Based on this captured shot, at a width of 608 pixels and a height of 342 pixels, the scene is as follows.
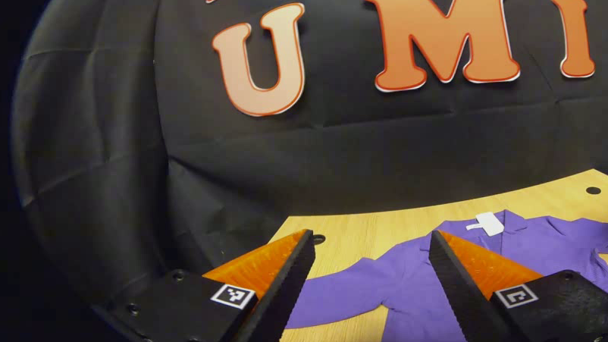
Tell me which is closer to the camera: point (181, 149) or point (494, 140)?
point (494, 140)

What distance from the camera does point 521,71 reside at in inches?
15.03

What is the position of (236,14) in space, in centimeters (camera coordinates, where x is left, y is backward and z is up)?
(25.3, -58.8, 52.3)

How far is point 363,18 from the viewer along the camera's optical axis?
479 mm

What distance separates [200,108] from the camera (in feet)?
2.535

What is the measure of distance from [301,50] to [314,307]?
69.5 cm

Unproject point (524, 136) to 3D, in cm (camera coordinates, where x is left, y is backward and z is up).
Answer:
(-60.7, -46.4, 9.1)

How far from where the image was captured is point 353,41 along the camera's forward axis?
1.691 feet

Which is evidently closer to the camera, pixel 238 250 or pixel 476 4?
pixel 476 4

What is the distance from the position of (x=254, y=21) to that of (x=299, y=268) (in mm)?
725

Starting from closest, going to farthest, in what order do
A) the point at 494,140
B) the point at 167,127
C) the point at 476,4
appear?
1. the point at 476,4
2. the point at 494,140
3. the point at 167,127

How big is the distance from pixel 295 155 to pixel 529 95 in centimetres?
71.5

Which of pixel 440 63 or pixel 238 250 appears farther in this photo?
pixel 238 250

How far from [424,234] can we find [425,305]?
26.5cm

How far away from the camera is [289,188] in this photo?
31.62 inches

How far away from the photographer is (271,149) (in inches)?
29.38

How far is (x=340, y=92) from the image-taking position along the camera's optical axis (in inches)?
23.31

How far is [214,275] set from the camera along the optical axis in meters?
0.105

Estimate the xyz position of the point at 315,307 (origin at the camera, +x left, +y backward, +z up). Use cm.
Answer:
(-0.1, -43.9, -32.6)

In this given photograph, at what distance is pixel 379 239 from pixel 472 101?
49.4 cm

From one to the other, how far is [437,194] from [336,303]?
478 millimetres

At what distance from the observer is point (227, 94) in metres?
0.714

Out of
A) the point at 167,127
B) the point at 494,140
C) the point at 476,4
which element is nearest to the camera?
the point at 476,4
